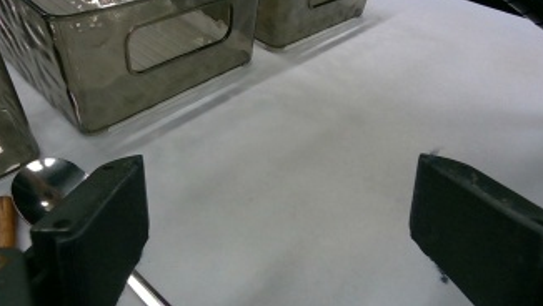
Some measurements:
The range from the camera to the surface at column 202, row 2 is 22.1 centimeters.
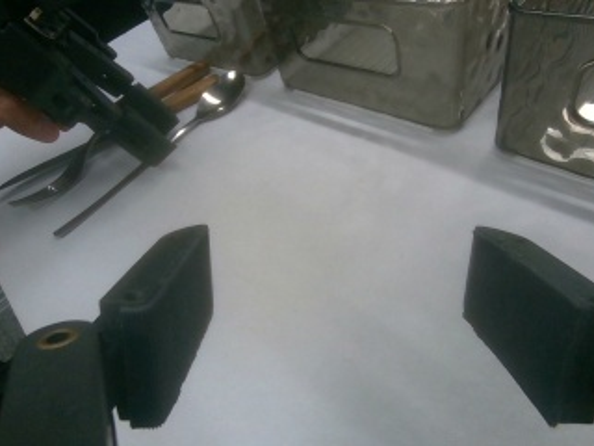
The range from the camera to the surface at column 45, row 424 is 4.8 centimeters.
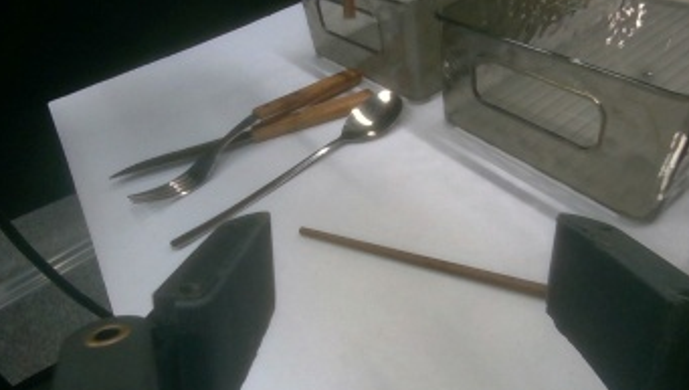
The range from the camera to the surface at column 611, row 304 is 7.7 centimeters.
